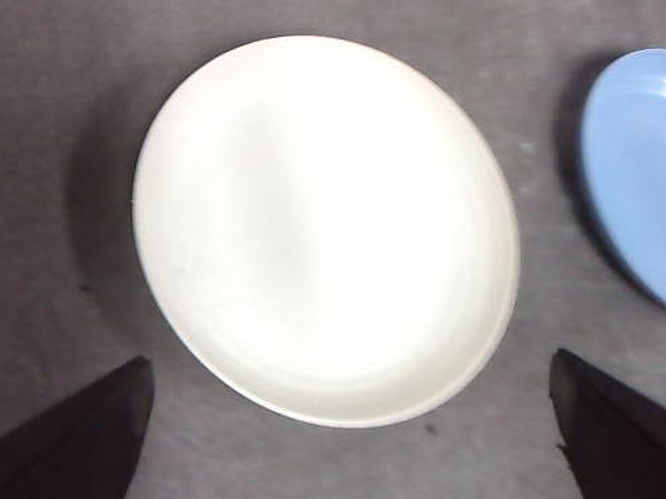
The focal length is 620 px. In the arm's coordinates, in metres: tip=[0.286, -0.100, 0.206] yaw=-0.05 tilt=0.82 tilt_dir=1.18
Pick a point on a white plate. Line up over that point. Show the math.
White plate: at (326, 229)
Spot straight below the gripper: (221, 435)
Gap right in the image ≈ 0.046 m
Gap up in the image ≈ 0.106 m
Image right, in the arm's axes = (cos(yaw), sin(yaw)) = (cos(-0.05), sin(-0.05)) = (0.999, -0.050)
Image up, in the arm's axes = (-sin(yaw), cos(yaw)) = (0.050, 0.999)
Move = gap right · image right + gap up · image up = 0.046 · (0.999, -0.050) + 0.106 · (0.050, 0.999) = (0.051, 0.104) m
Target = tip + move = (0.286, -0.100) + (0.051, 0.104) = (0.337, 0.004) m
Distance to move = √(0.051² + 0.104²) = 0.116 m
Already lined up (within 0.02 m)? 0.116 ≥ 0.02, so no
